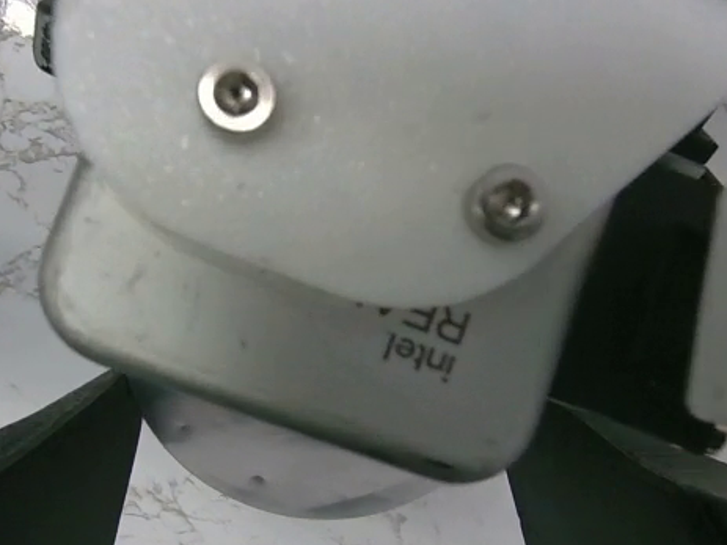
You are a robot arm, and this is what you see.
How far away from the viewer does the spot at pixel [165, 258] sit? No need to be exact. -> The depth is 0.05 metres.
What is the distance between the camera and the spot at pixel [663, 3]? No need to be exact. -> It's roughly 0.05 metres from the lens.
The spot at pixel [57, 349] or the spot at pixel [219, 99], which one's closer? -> The spot at pixel [219, 99] sits closer.
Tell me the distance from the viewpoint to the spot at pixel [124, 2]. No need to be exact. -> 0.04 metres, roughly.
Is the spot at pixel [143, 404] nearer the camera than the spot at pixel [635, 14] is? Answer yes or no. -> no
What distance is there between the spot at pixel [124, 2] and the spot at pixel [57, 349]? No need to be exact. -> approx 0.23 metres
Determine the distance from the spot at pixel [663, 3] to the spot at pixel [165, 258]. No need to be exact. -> I'd say 0.04 metres.
